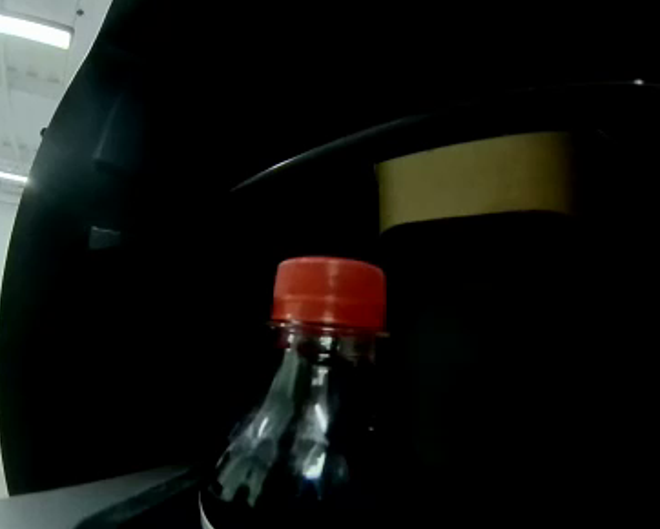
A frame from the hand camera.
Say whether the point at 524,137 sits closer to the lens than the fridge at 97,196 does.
yes

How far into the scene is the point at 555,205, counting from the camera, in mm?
87mm

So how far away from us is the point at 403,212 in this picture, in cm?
12.9cm

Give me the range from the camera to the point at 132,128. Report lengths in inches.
6.7in

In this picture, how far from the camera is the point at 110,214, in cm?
16.0cm

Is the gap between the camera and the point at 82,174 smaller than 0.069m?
no

